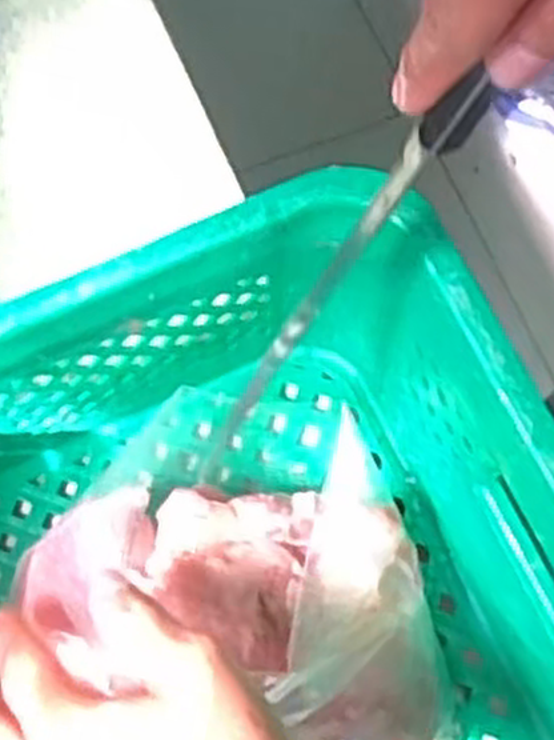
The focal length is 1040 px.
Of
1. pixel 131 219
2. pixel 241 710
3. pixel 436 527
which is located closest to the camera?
pixel 241 710

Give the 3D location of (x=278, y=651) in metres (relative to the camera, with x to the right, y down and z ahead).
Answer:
(0.000, 0.114, 0.446)

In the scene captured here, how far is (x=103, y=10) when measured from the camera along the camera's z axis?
0.618 meters

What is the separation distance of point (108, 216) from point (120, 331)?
6.93 inches

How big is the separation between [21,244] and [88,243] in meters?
0.038

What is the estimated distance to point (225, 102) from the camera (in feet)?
5.300

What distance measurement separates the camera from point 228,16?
5.207 ft

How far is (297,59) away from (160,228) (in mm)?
1105

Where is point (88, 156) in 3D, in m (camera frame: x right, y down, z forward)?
(-0.112, -0.126, 0.600)

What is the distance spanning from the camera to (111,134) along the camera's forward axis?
60.6cm

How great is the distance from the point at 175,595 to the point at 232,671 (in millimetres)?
103

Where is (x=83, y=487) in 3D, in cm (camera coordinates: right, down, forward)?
(-10.0, 6.0, 53.7)

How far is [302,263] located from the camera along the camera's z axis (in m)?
0.447

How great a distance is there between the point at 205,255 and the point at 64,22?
0.289m

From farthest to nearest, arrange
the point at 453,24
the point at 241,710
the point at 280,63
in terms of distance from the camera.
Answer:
the point at 280,63, the point at 241,710, the point at 453,24

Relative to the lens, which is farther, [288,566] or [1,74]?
[1,74]

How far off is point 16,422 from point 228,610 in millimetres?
126

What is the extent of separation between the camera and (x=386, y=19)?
1.604 metres

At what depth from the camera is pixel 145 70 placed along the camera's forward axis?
612 millimetres

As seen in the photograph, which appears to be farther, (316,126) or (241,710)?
(316,126)

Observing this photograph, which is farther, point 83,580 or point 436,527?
point 436,527

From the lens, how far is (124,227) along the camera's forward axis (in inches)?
23.19

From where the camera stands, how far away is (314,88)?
1624mm
